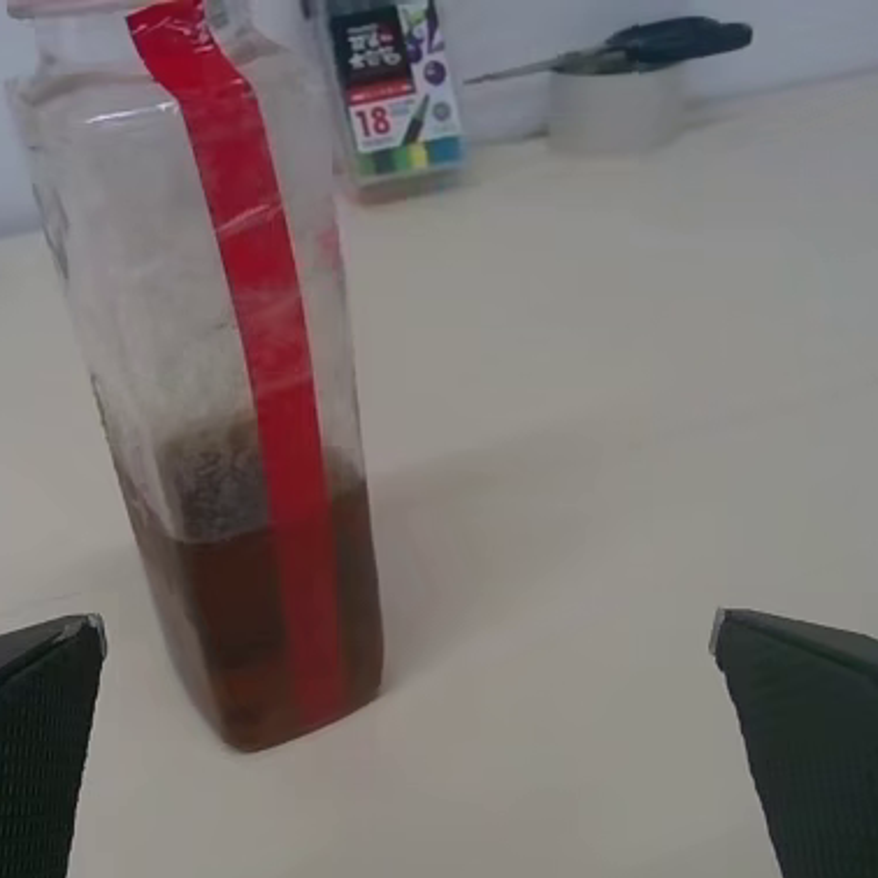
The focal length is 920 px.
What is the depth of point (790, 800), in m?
0.088
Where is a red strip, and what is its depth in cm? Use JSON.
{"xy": [180, 49], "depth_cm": 13.7}
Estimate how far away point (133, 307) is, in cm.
15.0
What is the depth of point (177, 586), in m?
0.185
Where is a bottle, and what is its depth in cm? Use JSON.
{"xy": [173, 126], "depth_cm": 13.6}
